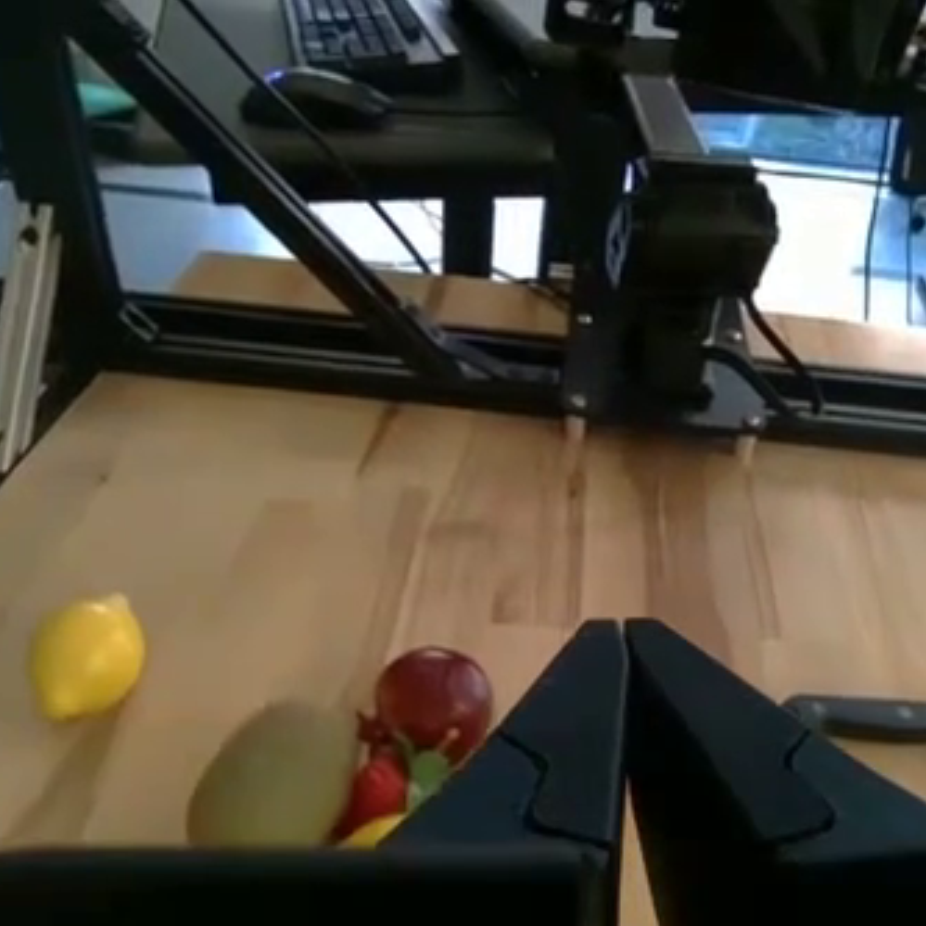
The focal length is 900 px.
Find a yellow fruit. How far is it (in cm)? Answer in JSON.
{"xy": [90, 649], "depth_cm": 35.6}
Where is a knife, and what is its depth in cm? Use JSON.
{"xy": [910, 721], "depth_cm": 39.4}
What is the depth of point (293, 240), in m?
0.51
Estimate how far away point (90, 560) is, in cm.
43.8
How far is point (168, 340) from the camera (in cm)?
57.1
